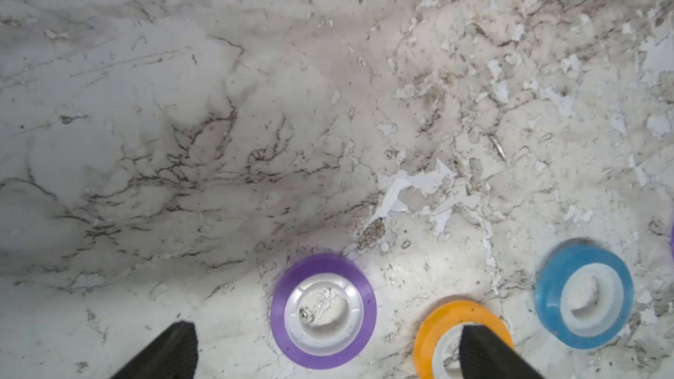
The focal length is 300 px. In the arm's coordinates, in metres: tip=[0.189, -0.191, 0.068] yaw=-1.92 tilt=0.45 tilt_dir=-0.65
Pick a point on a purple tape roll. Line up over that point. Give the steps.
Purple tape roll: pixel (280, 313)
Where the gripper would land: (312, 273)
Gap right in the picture ≈ -0.016 m
Gap up in the picture ≈ -0.018 m
Picture right, in the arm's axes = (cos(yaw), sin(yaw)) = (cos(-1.92), sin(-1.92)) = (-0.342, -0.940)
Picture up, in the arm's axes = (-sin(yaw), cos(yaw)) = (0.940, -0.342)
Move = gap right * picture right + gap up * picture up = -0.016 * (-0.342, -0.940) + (-0.018) * (0.940, -0.342) = (-0.011, 0.021) m
Target = tip + move = (0.189, -0.191) + (-0.011, 0.021) = (0.178, -0.170) m
Distance to move = sqrt((-0.011)^2 + 0.021^2) = 0.024 m
Lined up already (within 0.02 m)? 0.024 >= 0.02, so no
